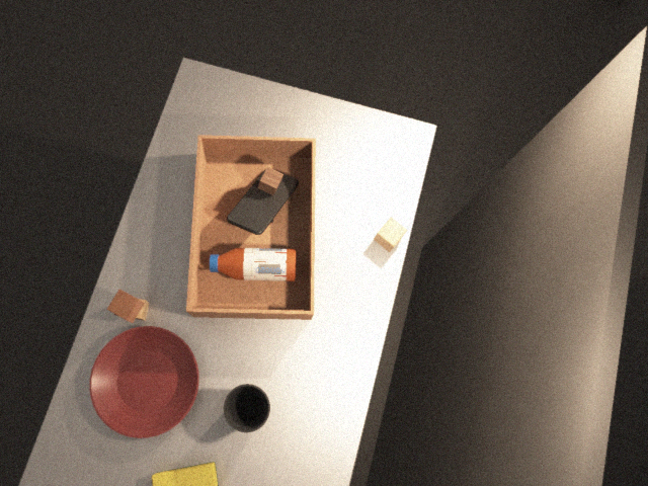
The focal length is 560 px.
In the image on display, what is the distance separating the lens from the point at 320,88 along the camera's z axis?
1941 mm

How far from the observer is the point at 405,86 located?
77.45 inches

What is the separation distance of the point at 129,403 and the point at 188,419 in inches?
3.95

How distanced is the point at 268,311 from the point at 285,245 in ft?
0.48

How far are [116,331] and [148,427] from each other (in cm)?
16.7

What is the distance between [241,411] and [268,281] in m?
0.22

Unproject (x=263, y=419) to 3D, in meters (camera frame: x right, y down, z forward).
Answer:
(-0.091, 0.265, 0.829)

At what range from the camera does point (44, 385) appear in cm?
162.3

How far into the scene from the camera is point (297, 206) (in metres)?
0.99

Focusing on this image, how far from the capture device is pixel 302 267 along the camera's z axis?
0.96m

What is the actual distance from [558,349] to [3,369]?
1577mm

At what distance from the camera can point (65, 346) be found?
1656mm

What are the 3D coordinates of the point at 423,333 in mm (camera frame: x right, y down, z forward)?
(256, 234, 1452)

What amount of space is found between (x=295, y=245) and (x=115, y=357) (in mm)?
352

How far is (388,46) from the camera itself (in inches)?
78.88

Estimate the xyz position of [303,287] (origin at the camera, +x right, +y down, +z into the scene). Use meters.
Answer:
(-0.036, 0.076, 0.954)

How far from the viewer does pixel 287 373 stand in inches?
36.16

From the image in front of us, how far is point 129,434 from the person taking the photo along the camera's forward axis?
85.2 cm
